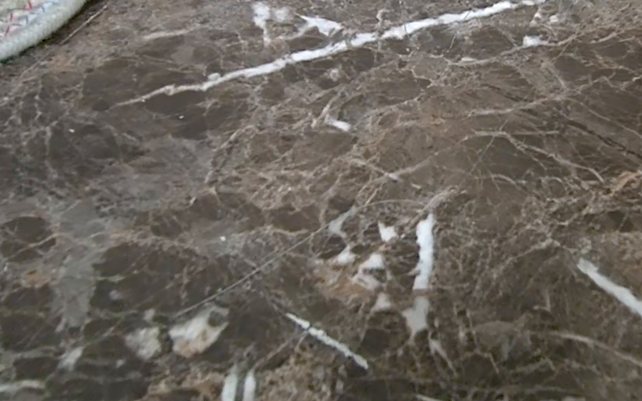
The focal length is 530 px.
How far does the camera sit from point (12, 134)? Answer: Around 23 centimeters.
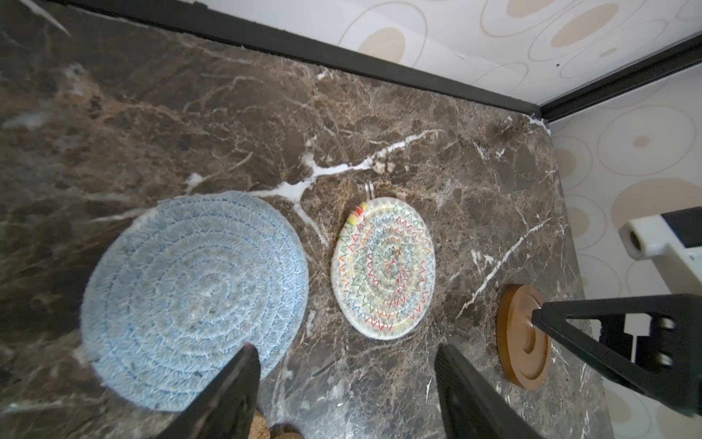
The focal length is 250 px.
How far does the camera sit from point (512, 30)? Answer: Around 27 centimeters.
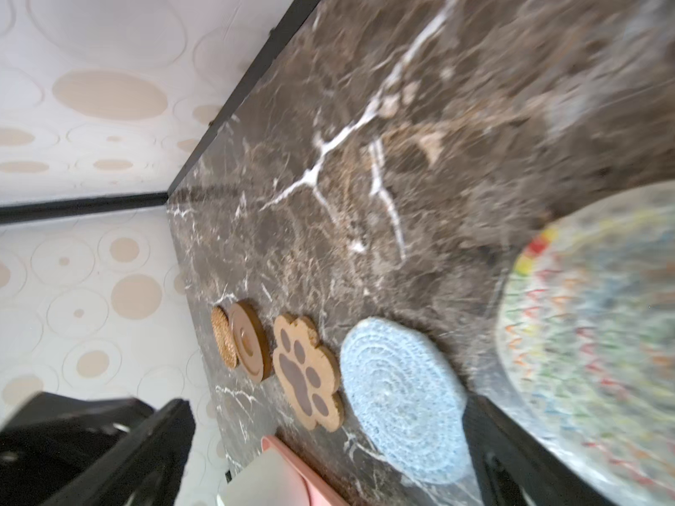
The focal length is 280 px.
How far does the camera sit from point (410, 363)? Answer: Around 18 centimeters.
